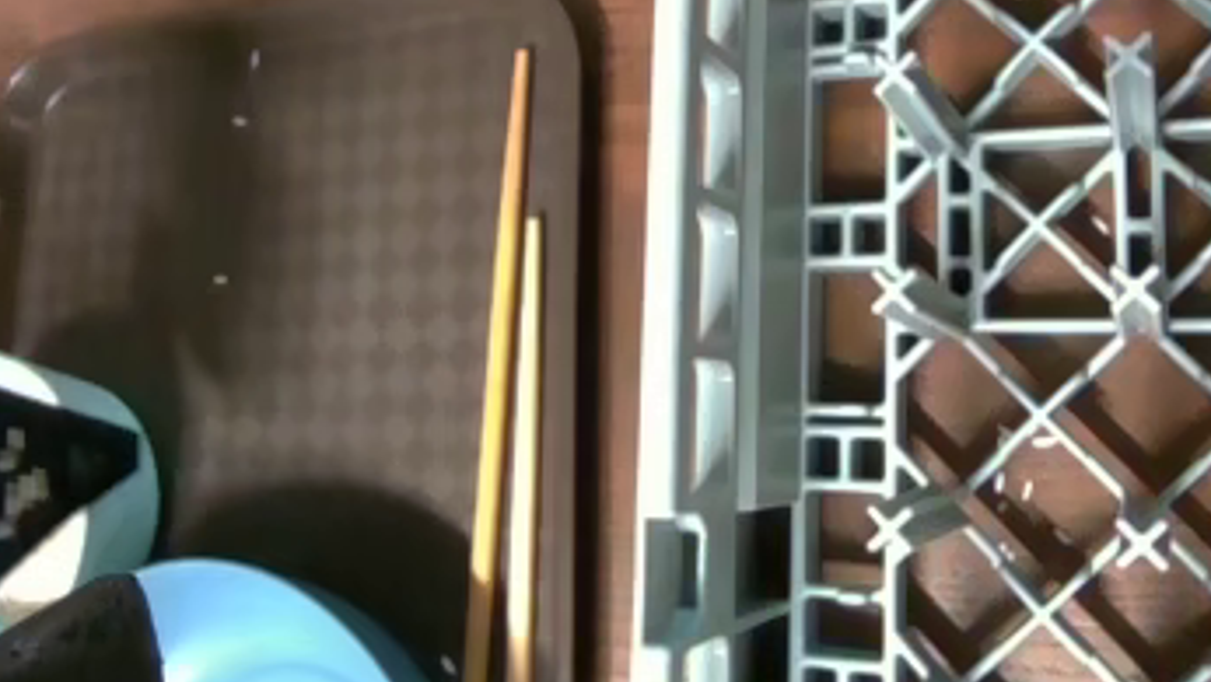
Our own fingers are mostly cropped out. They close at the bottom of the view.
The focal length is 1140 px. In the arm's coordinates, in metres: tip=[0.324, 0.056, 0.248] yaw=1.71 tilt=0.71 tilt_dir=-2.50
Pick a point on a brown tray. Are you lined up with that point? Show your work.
Brown tray: at (239, 159)
Going straight down, the gripper lands at: (1035, 523)
Error right in the image ~ -0.303 m
Error up in the image ~ 0.134 m
Image right, in the arm's axes = (cos(yaw), sin(yaw)) = (cos(1.71), sin(1.71)) = (-0.139, 0.990)
Image up, in the arm's axes = (-sin(yaw), cos(yaw)) = (-0.990, -0.139)
Move = error right * image right + error up * image up = -0.303 * (-0.139, 0.990) + 0.134 * (-0.990, -0.139) = (-0.091, -0.319) m
New position = tip + move = (0.324, 0.056) + (-0.091, -0.319) = (0.233, -0.263) m
Distance to move = sqrt((-0.091)**2 + (-0.319)**2) = 0.332 m
Lined up (within 0.02 m)? 0.332 >= 0.02, so no
